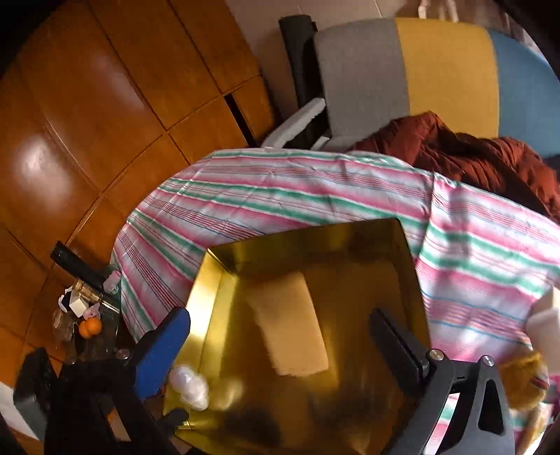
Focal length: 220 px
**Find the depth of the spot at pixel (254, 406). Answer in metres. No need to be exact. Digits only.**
0.21

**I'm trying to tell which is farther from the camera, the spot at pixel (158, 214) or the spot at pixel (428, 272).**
spot at pixel (158, 214)

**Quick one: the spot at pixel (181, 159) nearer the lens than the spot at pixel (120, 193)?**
No.

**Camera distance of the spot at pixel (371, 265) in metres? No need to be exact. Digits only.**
0.26

